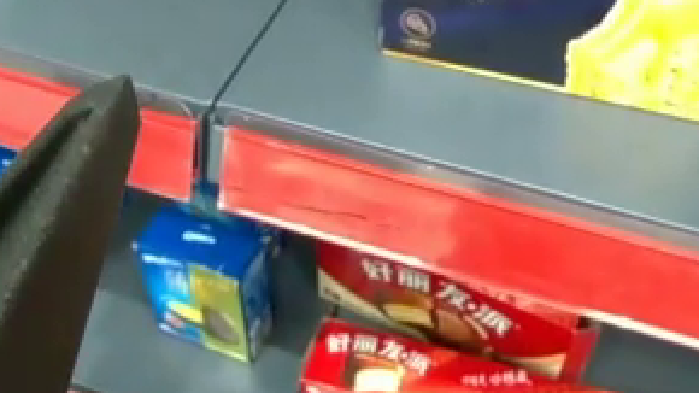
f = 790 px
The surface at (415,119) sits 0.36 metres from the camera.
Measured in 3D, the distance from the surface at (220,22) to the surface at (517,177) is 0.17 metres.
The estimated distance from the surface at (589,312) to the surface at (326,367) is 0.31 metres.
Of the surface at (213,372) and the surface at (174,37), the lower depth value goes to the surface at (174,37).
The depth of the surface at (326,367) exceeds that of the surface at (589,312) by 0.27 metres.
